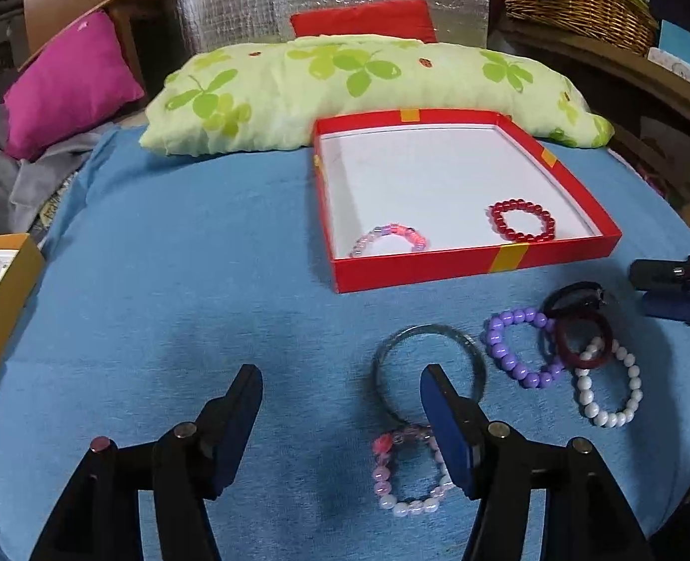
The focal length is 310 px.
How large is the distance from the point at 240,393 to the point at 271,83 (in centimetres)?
38.5

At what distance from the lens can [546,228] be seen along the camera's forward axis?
23.1cm

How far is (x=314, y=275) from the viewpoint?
0.721 feet

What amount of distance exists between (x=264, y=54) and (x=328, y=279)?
38.1 centimetres

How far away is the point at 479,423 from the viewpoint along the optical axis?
76 millimetres

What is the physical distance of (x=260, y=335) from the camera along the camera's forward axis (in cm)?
18.8

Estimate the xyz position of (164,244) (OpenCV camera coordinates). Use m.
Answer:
(-0.176, -0.036, 0.261)

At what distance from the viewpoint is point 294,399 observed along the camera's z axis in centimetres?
15.9

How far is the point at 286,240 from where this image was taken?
0.814 feet

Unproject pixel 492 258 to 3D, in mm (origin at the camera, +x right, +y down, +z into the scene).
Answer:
(102, -16, 195)

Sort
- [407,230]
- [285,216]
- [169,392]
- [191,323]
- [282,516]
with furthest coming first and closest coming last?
1. [285,216]
2. [407,230]
3. [191,323]
4. [169,392]
5. [282,516]

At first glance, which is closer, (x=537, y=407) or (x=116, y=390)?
(x=537, y=407)

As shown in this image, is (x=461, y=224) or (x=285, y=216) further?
(x=285, y=216)

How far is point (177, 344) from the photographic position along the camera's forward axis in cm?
18.6

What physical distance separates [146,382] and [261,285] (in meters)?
0.109

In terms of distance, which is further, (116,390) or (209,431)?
(116,390)

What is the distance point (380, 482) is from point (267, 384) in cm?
8.4

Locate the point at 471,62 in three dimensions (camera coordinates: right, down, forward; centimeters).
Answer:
(18.5, -31.9, 33.4)

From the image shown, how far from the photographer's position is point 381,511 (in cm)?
11.7

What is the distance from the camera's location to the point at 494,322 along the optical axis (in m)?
0.174

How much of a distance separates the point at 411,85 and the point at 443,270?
290mm

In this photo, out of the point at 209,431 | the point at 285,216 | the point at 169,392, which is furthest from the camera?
the point at 285,216

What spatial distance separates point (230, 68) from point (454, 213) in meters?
0.368
